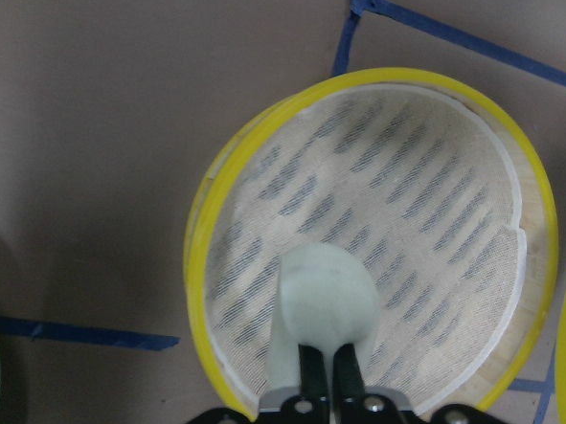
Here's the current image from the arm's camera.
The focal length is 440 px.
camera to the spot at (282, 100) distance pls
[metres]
~0.273 m
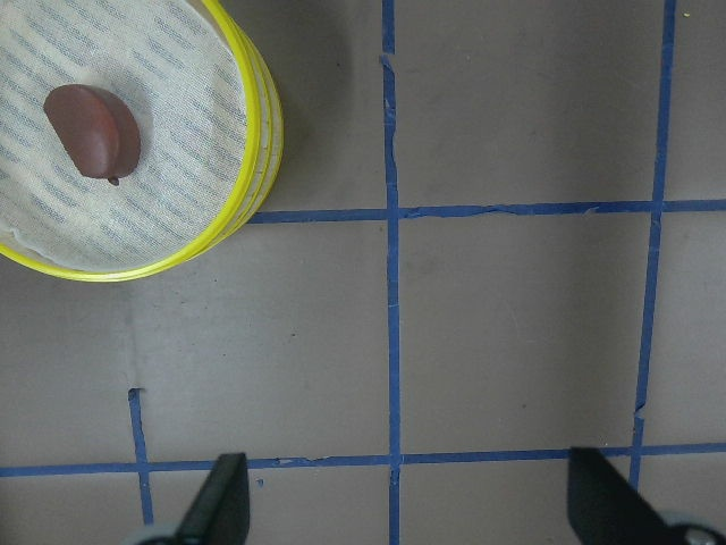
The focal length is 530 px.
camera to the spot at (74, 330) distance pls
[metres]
~0.485 m
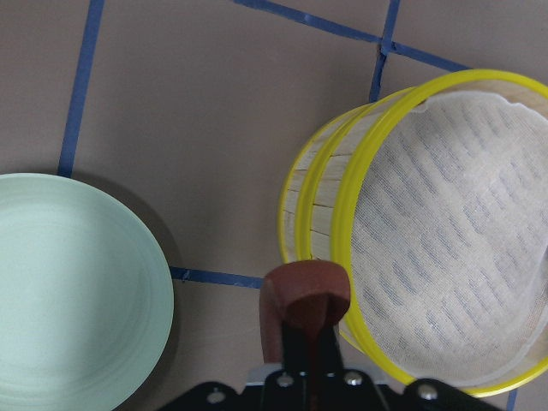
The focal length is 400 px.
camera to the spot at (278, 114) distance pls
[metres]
~0.348 m
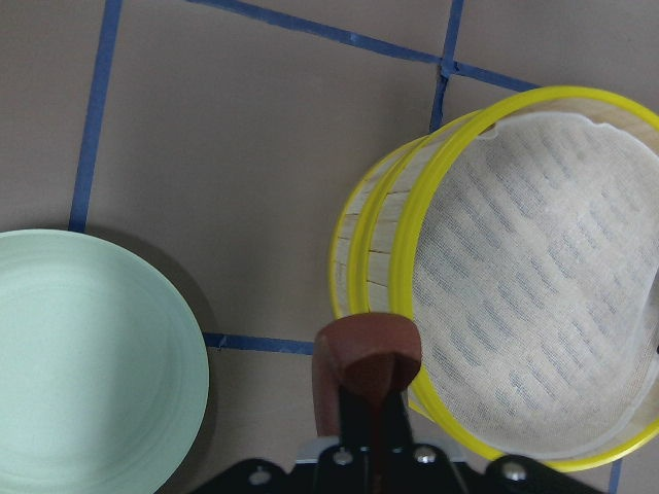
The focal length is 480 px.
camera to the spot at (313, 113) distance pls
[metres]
~0.353 m
